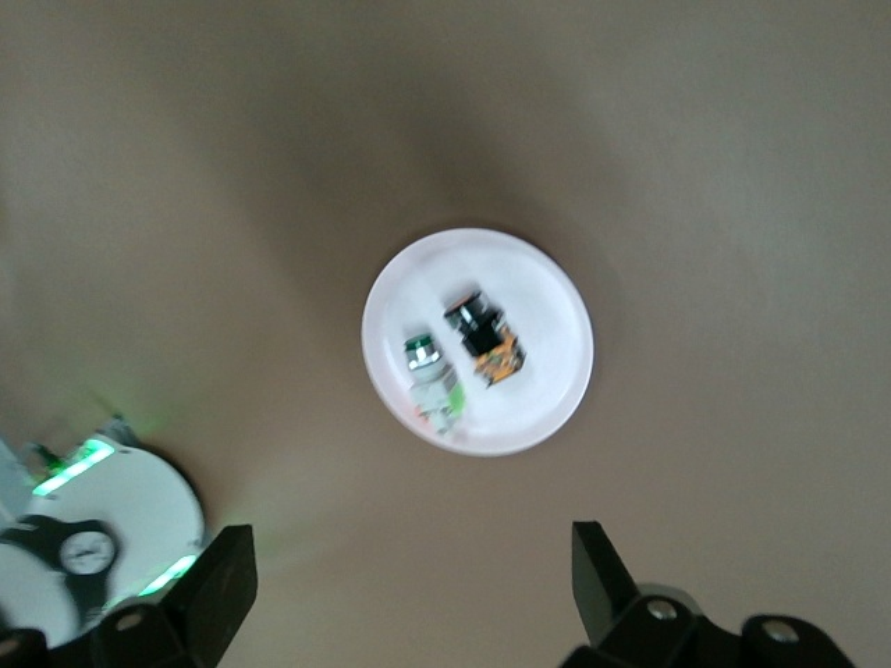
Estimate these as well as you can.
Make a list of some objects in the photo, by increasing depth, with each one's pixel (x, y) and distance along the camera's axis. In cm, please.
- clear bottle: [496, 351]; 40.1 cm
- white plate: [539, 301]; 40.1 cm
- clear bottle: [437, 394]; 41.6 cm

